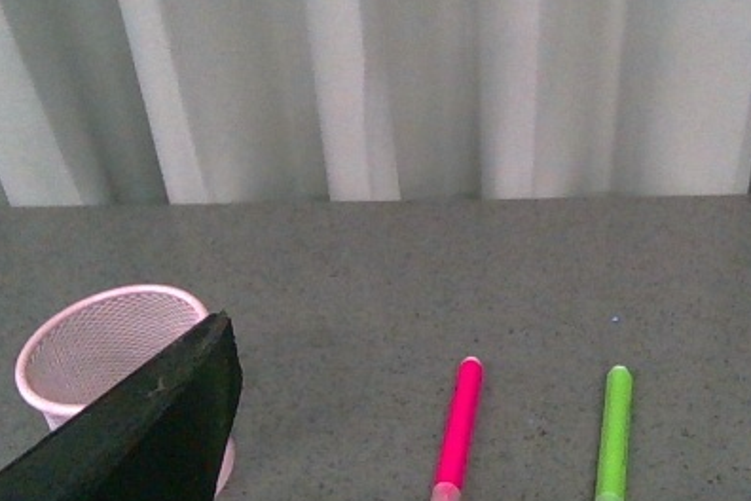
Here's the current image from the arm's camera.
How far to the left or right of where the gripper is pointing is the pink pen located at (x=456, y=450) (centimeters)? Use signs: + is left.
1.9

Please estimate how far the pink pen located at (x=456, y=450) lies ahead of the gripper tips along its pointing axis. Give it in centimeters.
21.1

